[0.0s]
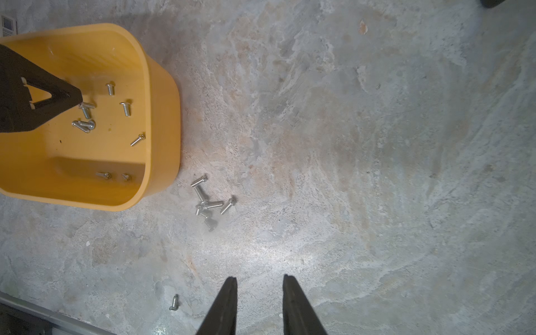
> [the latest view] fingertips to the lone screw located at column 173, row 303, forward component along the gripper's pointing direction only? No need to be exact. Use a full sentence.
The approach depth from the fingertips to the lone screw located at column 173, row 303 is about 10 centimetres.
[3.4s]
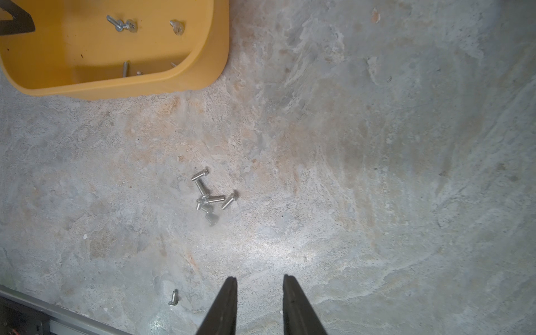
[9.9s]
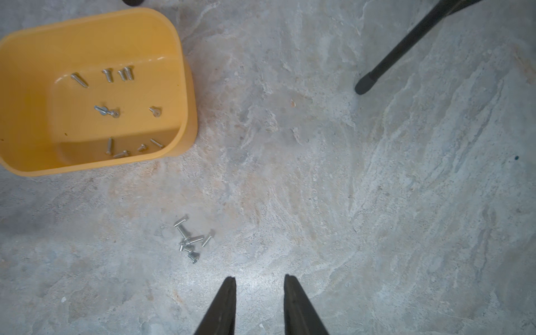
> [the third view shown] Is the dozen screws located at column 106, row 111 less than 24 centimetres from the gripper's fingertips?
no
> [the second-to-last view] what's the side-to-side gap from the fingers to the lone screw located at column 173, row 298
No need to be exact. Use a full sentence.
Lining my fingers up with the lone screw located at column 173, row 298 takes a sideways move of 12 centimetres left.
